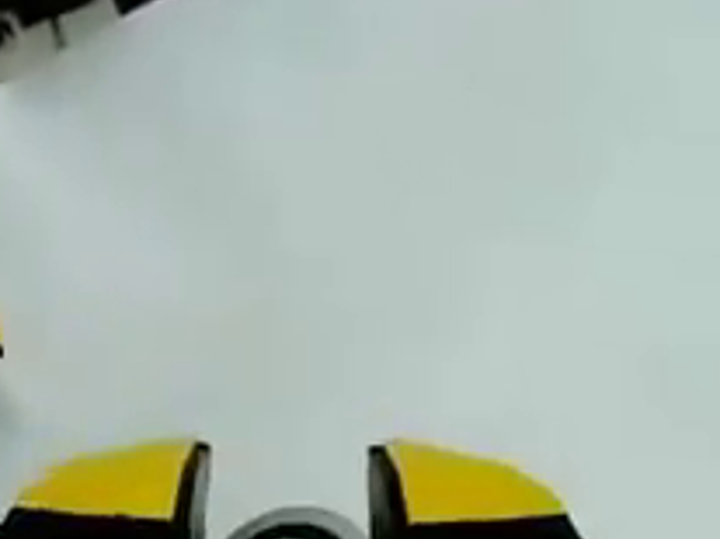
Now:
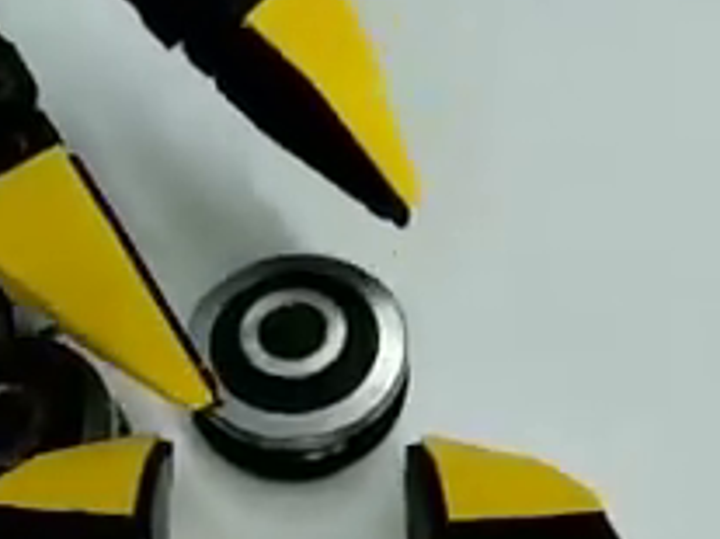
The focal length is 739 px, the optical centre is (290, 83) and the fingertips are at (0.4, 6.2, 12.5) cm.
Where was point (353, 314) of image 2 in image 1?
out of view
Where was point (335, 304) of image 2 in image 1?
out of view
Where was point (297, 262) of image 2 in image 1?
[277, 519]
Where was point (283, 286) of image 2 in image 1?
out of view
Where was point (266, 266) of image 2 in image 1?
[253, 526]
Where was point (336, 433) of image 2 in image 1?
out of view
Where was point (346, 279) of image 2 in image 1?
[318, 525]
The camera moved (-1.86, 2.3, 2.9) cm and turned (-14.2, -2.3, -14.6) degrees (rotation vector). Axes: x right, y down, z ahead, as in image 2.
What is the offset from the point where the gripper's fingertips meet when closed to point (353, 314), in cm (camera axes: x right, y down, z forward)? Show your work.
In image 1: out of view, so can't triangulate
Depth by eye ≈ 13.2 cm
Right of the camera ≈ 1.2 cm
Down from the camera ≈ 4.3 cm
From the fingertips = (right, down, depth) - fingertips = (1.2, 4.3, 13.2) - (0.4, 6.2, 12.5) = (0.8, -1.9, 0.7) cm
If I closed now, would that point be between the fingertips? no
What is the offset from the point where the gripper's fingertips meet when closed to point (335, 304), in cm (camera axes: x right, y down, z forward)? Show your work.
In image 1: out of view, so can't triangulate
Depth by eye ≈ 13.4 cm
Right of the camera = (x - centre x) × depth / focal length = (335 - 290) × 13.4 / 739 = 0.8 cm
Down from the camera = (y - centre y) × depth / focal length = (304 - 83) × 13.4 / 739 = 4.0 cm
From the fingertips = (right, down, depth) - fingertips = (0.8, 4.0, 13.4) - (0.4, 6.2, 12.5) = (0.4, -2.2, 0.9) cm
If I closed now, would that point be between the fingertips? no
